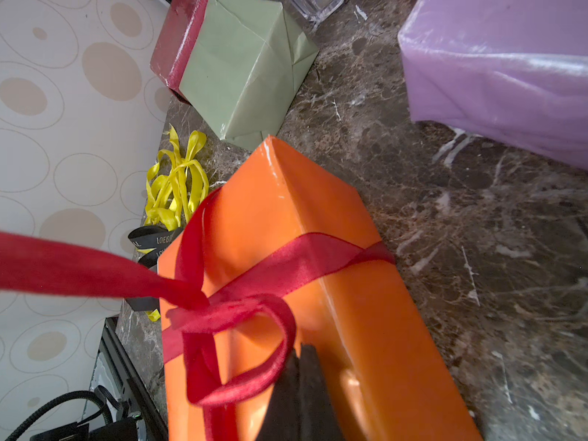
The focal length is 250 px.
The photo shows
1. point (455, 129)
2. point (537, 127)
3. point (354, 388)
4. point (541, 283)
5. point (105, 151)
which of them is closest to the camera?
point (354, 388)

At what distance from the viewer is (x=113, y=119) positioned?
1.817ft

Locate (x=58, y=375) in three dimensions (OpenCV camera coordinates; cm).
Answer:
(-51.5, 31.7, 55.4)

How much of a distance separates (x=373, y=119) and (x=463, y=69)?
0.362 feet

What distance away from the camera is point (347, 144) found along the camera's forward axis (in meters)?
0.23

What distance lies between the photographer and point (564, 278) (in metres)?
0.13

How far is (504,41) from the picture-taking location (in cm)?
9.6

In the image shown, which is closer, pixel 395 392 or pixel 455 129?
pixel 395 392

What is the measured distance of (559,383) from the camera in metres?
0.12

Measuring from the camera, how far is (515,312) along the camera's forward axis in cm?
13.8

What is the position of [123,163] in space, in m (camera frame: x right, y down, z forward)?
(-0.394, -0.123, 0.578)

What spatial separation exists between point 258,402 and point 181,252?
8.6cm

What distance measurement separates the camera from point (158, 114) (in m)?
0.62

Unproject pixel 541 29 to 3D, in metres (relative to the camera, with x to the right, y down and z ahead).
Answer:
(0.092, -0.066, 0.089)

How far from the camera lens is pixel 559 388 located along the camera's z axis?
4.84 inches

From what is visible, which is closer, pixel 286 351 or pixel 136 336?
pixel 286 351

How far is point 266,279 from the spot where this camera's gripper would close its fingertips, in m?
0.04

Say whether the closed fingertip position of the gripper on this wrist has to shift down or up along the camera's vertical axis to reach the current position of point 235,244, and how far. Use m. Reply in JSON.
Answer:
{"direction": "up", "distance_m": 0.038}

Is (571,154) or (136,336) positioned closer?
(571,154)

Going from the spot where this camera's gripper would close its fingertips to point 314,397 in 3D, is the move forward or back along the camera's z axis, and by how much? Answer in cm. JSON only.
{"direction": "back", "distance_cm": 2.7}

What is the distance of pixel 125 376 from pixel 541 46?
2.118 ft

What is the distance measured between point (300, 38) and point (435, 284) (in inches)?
9.66

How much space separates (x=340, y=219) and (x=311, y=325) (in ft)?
0.21

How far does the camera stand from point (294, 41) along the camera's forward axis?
9.77 inches

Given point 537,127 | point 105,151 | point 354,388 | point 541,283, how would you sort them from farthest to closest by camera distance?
1. point 105,151
2. point 541,283
3. point 537,127
4. point 354,388

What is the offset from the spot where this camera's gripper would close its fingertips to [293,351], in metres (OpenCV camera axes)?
(-0.003, -0.005, -0.005)

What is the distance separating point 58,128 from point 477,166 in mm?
686
